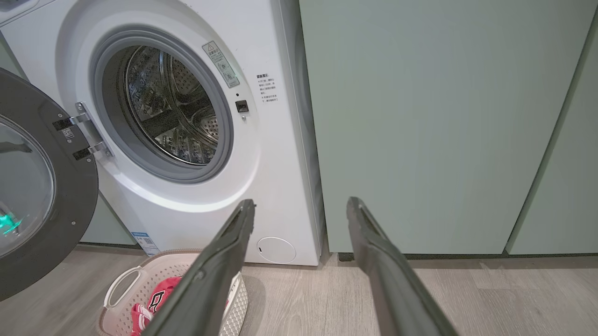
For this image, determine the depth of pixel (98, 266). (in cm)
83.3
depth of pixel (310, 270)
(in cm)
65.8
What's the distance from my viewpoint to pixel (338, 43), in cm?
35.1
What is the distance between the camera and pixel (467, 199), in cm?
46.0
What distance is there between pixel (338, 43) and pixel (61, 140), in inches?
23.6
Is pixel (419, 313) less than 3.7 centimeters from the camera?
No.
